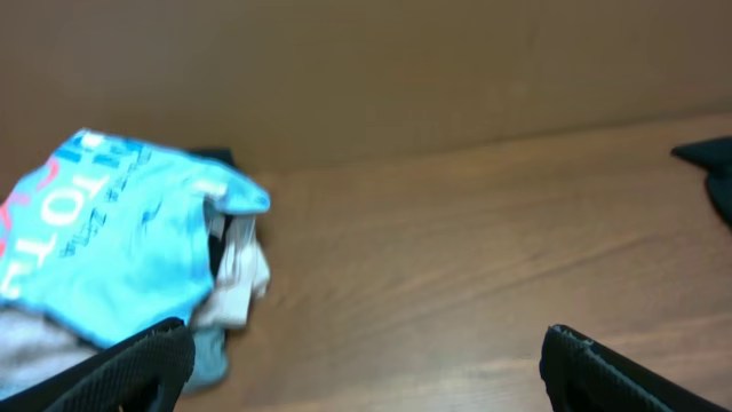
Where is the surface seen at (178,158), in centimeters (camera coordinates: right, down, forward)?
(-22.1, -5.7, 43.3)

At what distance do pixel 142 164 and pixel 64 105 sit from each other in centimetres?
16.5

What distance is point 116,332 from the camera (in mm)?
315

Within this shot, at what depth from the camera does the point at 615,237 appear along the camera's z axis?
490 millimetres

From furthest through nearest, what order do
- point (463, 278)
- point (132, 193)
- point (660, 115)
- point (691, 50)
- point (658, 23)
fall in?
point (660, 115)
point (691, 50)
point (658, 23)
point (463, 278)
point (132, 193)

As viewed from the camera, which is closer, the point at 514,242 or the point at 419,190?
the point at 514,242

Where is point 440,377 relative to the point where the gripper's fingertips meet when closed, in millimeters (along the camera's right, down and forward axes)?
(73, 133, 268)

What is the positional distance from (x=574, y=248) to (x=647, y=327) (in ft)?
0.386

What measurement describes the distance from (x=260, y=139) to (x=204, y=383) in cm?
34.3

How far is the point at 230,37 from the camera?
45.5 centimetres

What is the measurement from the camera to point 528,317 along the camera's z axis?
40.8 cm

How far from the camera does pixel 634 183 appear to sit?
569mm

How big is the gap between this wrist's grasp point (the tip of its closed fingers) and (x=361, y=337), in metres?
0.319

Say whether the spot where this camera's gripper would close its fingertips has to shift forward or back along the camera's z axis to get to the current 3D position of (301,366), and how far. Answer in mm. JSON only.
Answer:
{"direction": "forward", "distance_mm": 280}

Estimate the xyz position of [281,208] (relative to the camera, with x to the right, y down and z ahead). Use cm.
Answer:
(-12.7, 0.3, 55.2)

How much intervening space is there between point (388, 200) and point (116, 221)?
341 mm

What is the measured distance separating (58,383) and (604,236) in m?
0.567

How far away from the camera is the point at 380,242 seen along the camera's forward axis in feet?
1.631

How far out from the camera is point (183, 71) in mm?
473

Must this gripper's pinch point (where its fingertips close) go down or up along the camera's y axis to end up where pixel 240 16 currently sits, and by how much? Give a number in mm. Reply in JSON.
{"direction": "up", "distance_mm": 261}

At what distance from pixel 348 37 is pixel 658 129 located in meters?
0.599

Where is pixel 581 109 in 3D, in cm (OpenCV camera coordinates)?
(37.8, -17.3, 65.1)

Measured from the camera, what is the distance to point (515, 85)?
58.8 cm

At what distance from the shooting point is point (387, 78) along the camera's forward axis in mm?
535

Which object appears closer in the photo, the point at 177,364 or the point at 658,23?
the point at 177,364

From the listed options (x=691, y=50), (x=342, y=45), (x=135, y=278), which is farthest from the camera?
(x=691, y=50)

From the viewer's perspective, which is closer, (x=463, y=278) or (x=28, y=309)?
(x=28, y=309)
